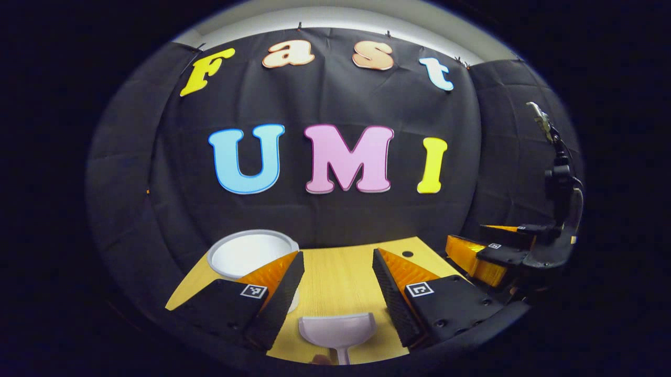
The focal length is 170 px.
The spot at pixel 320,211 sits 48.7 centimetres from the camera.
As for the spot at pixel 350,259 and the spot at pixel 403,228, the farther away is the spot at pixel 403,228.
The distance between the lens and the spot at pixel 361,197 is 49.7 centimetres.
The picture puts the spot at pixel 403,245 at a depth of 49.9 centimetres.
